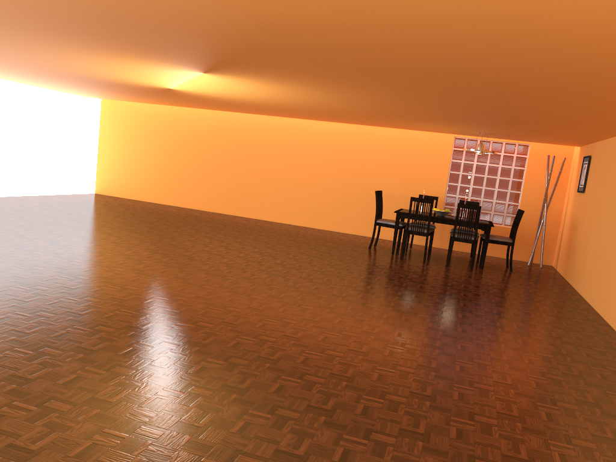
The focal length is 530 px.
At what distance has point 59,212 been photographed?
717 cm

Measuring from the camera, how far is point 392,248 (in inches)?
279

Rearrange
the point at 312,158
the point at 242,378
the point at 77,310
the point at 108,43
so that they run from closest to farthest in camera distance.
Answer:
the point at 242,378, the point at 77,310, the point at 108,43, the point at 312,158

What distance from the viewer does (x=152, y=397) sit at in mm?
2322

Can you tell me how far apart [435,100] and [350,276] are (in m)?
1.91

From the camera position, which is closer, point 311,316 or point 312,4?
point 312,4

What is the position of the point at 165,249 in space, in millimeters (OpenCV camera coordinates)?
(-1488, 192, 5579)

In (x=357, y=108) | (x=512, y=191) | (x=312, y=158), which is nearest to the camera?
(x=357, y=108)

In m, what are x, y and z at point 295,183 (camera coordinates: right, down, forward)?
(-0.20, -0.79, 8.85)

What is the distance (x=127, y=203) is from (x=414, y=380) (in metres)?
7.39

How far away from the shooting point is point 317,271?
17.8ft

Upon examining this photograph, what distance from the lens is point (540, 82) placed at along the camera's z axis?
3.16m

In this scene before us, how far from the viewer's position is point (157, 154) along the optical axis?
9548 mm

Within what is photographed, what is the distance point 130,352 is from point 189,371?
0.37m

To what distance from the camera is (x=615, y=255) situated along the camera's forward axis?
4805mm

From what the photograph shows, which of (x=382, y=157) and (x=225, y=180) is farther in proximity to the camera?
(x=225, y=180)

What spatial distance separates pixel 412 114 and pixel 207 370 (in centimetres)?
397

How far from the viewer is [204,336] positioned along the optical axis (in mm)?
3145

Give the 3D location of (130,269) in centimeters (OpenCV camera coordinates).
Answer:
(-151, 33, 453)

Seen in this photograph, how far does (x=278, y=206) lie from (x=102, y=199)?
308 cm

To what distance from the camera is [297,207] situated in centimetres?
888

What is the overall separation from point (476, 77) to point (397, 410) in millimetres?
2021

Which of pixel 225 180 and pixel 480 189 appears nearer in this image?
pixel 480 189
